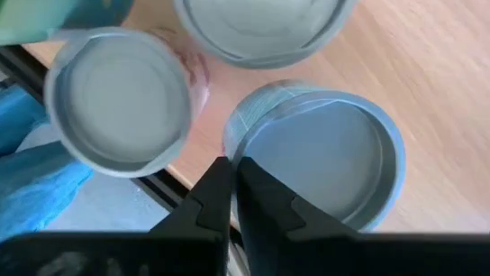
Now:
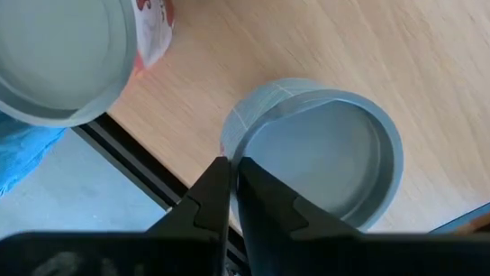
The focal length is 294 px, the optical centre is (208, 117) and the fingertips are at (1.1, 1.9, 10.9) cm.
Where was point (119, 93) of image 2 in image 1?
[180, 148]
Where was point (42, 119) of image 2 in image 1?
[121, 171]
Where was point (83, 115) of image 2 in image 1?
[153, 166]
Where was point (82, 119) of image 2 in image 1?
[152, 169]
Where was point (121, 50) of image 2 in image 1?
[178, 116]
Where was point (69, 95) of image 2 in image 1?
[141, 151]
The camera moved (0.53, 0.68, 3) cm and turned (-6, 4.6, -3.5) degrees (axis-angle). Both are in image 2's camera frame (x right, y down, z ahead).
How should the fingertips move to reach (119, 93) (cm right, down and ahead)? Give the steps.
Same point in image 1: (180, 148)
Lens distortion: small
With the camera's turn undone = (180, 148) rotated by (6, -4.6, 3.5) degrees = (155, 115)
Parallax in x = 155 - 119 = 36 px
Pixels from centre = 155 - 208 = -53 px
Depth = (focal length · move right - pixels from centre · move ahead) / parallax = (294 · 0.53 - (-53) · 3) / 36 = (155.82 - (-159)) / 36 = 314.82 / 36 = 8.7 cm
Right of the camera = (x - centre x) · depth / focal length = (119 - 208) · 8.7 / 294 = -2.6 cm
Down from the camera = (y - centre y) · depth / focal length = (93 - 117) · 8.7 / 294 = -0.7 cm
Offset = (right, down, depth) - fingertips = (-2.6, -0.7, 8.7) - (1.1, 1.9, 10.9) = (-3.7, -2.6, -2.2) cm
If I closed now, would that point be between the fingertips? no
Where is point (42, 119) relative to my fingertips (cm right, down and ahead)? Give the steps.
Same point in image 1: (121, 171)
Lens distortion: small
With the camera's turn undone = (121, 171) rotated by (6, -4.6, 3.5) degrees = (94, 135)
Parallax in x = 94 - 42 = 52 px
Pixels from centre = 94 - 208 = -114 px
Depth = (focal length · move right - pixels from centre · move ahead) / parallax = (294 · 0.53 - (-114) · 3) / 52 = (155.82 - (-342)) / 52 = 497.82 / 52 = 9.6 cm
Right of the camera = (x - centre x) · depth / focal length = (42 - 208) · 9.6 / 294 = -5.4 cm
Down from the camera = (y - centre y) · depth / focal length = (119 - 117) · 9.6 / 294 = 0.1 cm
Offset = (right, down, depth) - fingertips = (-5.4, 0.1, 9.6) - (1.1, 1.9, 10.9) = (-6.5, -1.8, -1.3) cm
If I closed now, would that point be between the fingertips? no
